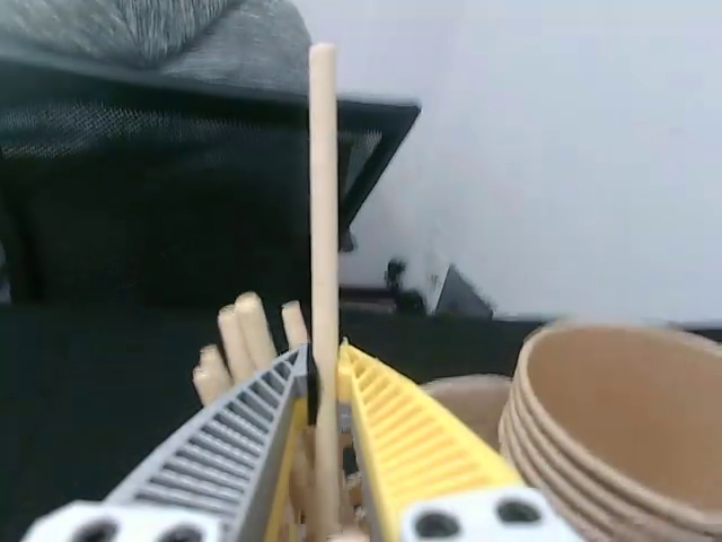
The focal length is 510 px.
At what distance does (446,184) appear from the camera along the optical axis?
1548 millimetres

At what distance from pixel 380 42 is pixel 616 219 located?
0.96 meters

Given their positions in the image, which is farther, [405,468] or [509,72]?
[509,72]

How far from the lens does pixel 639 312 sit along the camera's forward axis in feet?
2.82

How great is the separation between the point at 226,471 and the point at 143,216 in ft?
1.56

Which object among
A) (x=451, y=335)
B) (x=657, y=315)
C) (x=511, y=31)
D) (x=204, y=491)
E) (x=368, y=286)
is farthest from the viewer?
(x=368, y=286)

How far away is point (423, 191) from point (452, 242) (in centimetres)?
26.9

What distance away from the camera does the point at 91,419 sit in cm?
32.7

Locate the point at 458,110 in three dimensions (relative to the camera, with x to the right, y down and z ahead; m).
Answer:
(0.319, -0.449, 1.492)

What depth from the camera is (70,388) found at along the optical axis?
0.35m

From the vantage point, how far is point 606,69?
95.7 centimetres

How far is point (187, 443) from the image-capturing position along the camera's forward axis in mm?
91

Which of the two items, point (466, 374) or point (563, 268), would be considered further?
point (563, 268)

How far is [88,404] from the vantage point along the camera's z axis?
1.109 feet

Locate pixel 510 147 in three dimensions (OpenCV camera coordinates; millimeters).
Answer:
(392, -284, 1243)

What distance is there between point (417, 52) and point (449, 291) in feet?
2.40

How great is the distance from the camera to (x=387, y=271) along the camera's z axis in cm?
183.2

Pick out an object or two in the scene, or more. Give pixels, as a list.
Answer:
- chopstick (323, 216)
- cups (622, 428)
